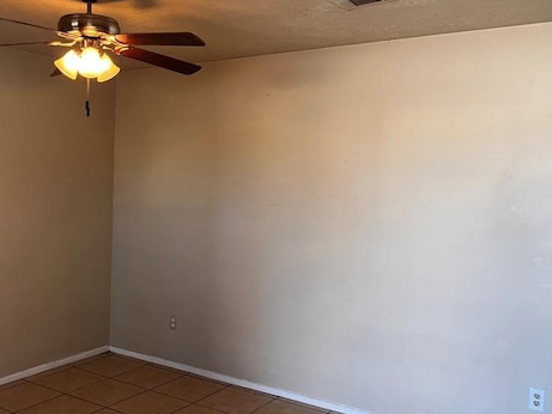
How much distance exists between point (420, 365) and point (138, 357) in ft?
7.95

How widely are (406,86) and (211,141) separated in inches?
61.5

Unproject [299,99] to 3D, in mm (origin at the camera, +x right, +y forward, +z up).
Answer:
(167, 3832, 759)

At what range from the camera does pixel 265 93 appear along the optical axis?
397 centimetres

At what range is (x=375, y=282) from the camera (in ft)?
11.8

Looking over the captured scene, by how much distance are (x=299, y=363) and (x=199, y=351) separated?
2.93 feet

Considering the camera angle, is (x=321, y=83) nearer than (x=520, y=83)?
No

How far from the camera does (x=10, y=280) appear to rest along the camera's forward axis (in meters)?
3.96

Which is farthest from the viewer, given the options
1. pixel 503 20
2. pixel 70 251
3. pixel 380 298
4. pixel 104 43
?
pixel 70 251

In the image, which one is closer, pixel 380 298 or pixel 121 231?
pixel 380 298

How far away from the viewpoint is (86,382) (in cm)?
409

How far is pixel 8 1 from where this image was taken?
276cm

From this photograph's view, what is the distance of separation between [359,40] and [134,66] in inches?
76.9

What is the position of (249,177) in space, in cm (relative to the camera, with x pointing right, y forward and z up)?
(-20, 406, 22)

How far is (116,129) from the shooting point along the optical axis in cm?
472

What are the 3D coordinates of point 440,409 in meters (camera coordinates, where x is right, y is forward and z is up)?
(1.00, 3.41, -1.24)

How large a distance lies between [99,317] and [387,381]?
99.9 inches

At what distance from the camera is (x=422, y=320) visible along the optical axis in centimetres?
345

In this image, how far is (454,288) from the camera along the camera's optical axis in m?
3.35

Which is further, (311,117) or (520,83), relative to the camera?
(311,117)

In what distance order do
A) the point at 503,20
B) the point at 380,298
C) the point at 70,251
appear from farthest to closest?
the point at 70,251
the point at 380,298
the point at 503,20

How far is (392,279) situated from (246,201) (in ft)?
4.01

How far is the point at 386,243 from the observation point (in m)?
3.54
